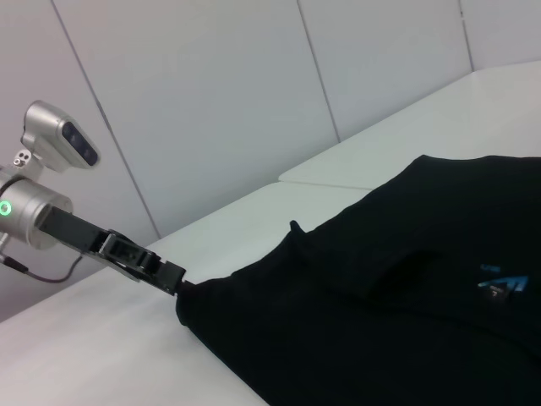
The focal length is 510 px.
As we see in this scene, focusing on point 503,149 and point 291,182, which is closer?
point 503,149

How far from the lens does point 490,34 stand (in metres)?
1.11

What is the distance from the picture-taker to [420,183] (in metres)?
0.65

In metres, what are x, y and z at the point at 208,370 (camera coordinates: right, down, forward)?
(-0.055, 0.135, 0.419)

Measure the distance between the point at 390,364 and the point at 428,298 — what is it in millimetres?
81

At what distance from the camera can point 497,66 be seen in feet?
3.74

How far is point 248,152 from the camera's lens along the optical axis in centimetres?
93.2

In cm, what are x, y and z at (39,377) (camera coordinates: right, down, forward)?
(-23.4, 17.2, 51.2)

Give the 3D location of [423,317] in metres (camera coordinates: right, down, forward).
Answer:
(0.110, 0.085, 0.385)

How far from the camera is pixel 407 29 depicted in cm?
107.1

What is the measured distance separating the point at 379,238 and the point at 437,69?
719 mm

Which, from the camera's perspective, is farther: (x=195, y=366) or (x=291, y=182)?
(x=291, y=182)

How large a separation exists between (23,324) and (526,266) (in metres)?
0.59

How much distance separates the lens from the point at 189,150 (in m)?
0.88

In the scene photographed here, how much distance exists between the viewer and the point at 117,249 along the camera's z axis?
507 millimetres

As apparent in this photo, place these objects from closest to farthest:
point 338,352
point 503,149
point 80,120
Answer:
point 338,352
point 503,149
point 80,120

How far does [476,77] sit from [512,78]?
129 millimetres

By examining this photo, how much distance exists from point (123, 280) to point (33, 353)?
14.8cm

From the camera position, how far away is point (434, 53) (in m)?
1.12

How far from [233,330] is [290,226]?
0.22 meters

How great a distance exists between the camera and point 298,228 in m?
0.63

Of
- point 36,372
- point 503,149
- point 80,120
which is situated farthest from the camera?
point 80,120

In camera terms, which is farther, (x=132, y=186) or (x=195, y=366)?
(x=132, y=186)
